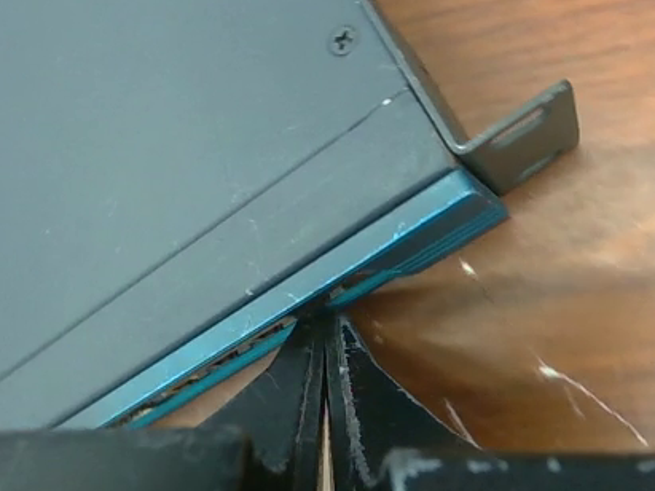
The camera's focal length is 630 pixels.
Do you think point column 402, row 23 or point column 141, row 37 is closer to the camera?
Point column 141, row 37.
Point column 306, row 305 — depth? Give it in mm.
114 mm.
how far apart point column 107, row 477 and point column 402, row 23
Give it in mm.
137 mm.
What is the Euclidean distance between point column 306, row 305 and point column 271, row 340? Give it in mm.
22 mm.
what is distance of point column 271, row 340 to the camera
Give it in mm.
132 mm.
